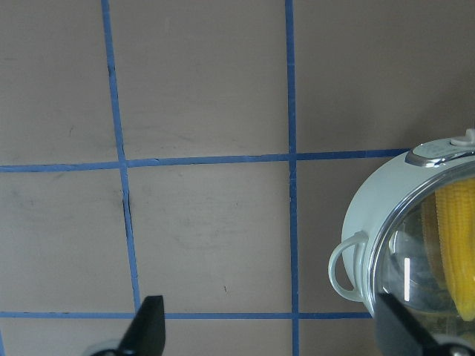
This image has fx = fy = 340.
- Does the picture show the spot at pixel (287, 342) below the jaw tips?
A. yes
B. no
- A.
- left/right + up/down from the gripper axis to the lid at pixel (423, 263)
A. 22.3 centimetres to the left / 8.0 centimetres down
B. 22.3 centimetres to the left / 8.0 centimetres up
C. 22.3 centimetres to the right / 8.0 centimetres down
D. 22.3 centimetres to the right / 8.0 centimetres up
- C.
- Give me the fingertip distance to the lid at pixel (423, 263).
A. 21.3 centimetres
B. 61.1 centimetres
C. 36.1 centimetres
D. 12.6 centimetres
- C.
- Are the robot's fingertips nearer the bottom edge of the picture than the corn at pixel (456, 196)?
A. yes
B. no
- A.
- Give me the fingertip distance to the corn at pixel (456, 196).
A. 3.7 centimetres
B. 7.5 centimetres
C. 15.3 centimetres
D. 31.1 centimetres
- D.
